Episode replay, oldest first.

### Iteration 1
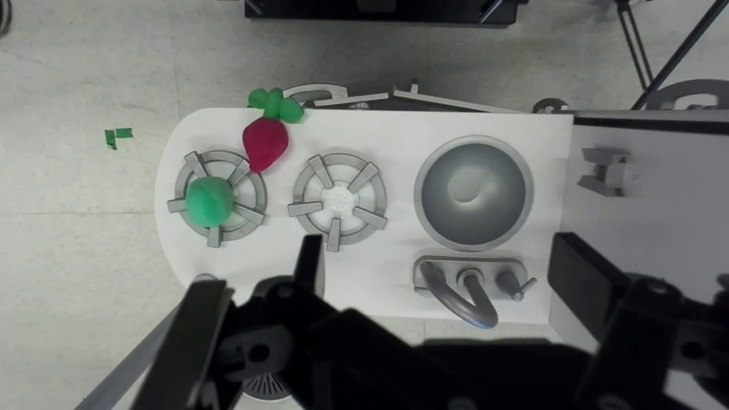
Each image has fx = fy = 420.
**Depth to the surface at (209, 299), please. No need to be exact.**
108 mm

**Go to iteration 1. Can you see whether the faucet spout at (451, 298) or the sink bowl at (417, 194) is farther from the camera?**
the sink bowl

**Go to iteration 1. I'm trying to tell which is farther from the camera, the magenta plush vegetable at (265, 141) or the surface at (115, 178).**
the surface at (115, 178)


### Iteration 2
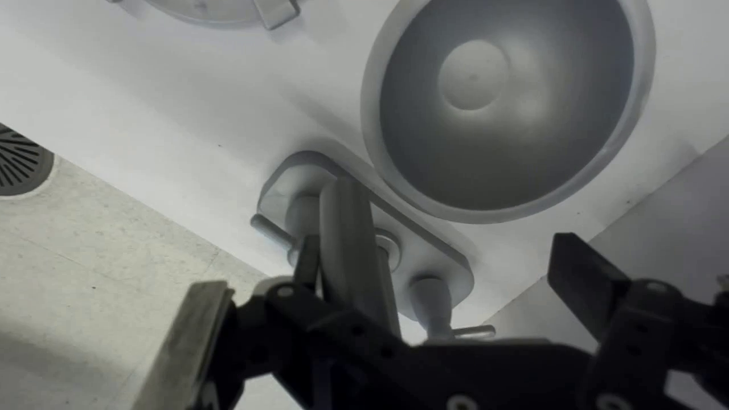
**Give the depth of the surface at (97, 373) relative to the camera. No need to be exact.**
1189 mm

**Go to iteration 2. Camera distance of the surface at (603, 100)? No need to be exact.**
240 mm

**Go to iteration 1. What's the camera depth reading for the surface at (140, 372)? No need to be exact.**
403 mm

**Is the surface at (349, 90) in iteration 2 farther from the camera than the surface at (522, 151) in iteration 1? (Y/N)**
N

